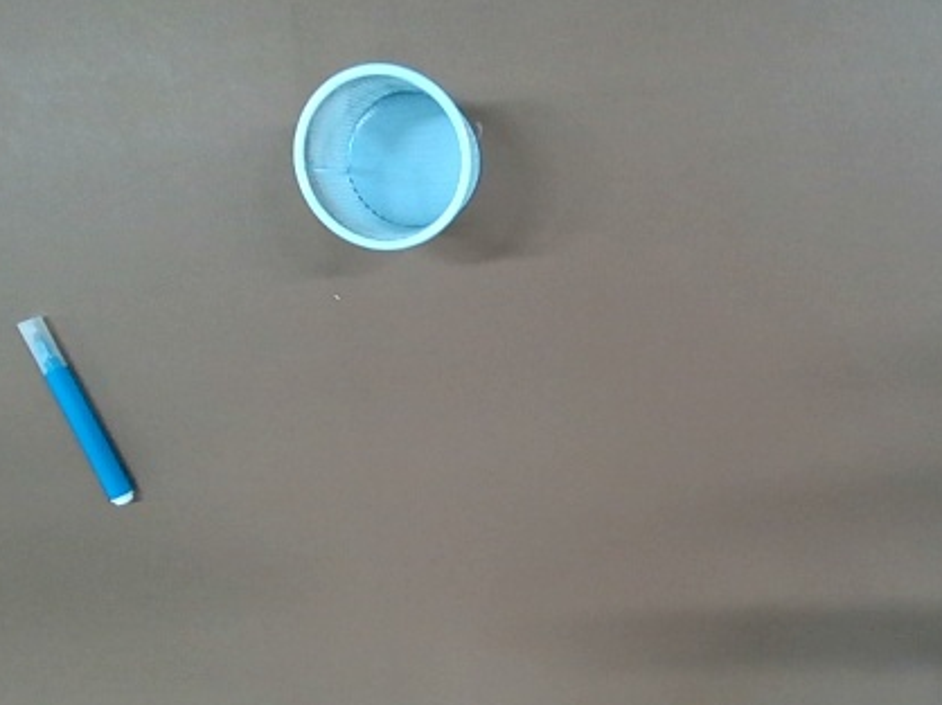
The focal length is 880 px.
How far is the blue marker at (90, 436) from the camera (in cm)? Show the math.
True span ≈ 13.3 cm
Endpoints: (29, 320), (126, 503)
Span in pixels = √((126 − 29)² + (503 − 320)²) = 207 px
Depth = focal length × true span / span in pixels = 880 × 13.3 / 207 = 56.5 cm
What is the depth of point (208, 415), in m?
0.578
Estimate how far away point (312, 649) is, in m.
0.630
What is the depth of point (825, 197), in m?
0.534
